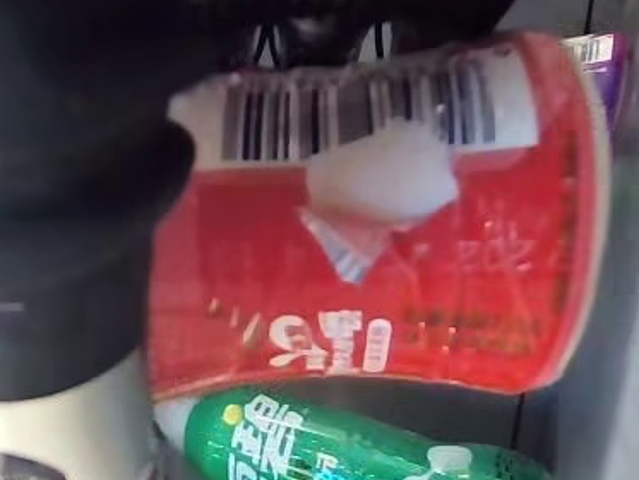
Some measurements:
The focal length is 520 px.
<question>Tell me how far it is between the spot at x=369, y=348 and the spot at x=583, y=242. Use inches. Tell me briefly.</question>
<answer>That's roughly 1.4 inches.</answer>
<question>Depth estimate for the spot at x=352, y=47, please. Use inches. Tell me briefly.</question>
<answer>Roughly 4.1 inches.</answer>
<question>Depth to the spot at x=115, y=384, please. Use inches. Tell me briefly.</question>
<answer>Estimated at 2.7 inches.</answer>
<question>the depth at the spot at x=583, y=242? Use inches. Tell me briefly.</question>
<answer>Depth: 3.4 inches.</answer>
<question>What depth does the camera see the spot at x=369, y=348 at? Use inches. Tell me briefly.</question>
<answer>Maybe 3.4 inches.</answer>
